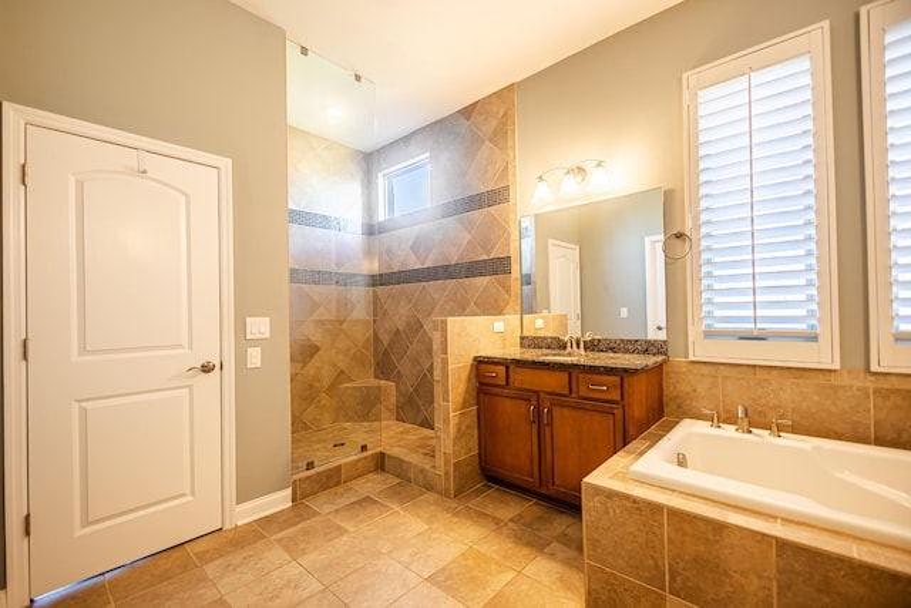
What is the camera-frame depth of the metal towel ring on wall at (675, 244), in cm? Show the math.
Opposite edges: (662, 245), (693, 245)
Real size across the line of sight: about 18.9 cm
Size in the image = 693 - 662 = 31 px
Focal length: about 390 px
Depth = focal length * real size / size in the image = 390 * 18.9 / 31 = 237.8 cm
